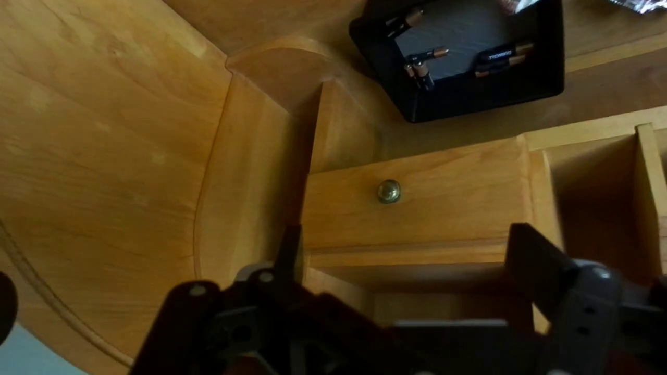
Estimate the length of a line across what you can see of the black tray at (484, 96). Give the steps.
Physical size ≈ 18.3 cm
Edge pixels: (366, 61), (564, 61)
Size in pixels = 564 − 366 = 198 px
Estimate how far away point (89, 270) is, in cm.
31.5
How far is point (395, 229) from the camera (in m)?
0.317
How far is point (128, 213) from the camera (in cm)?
34.8
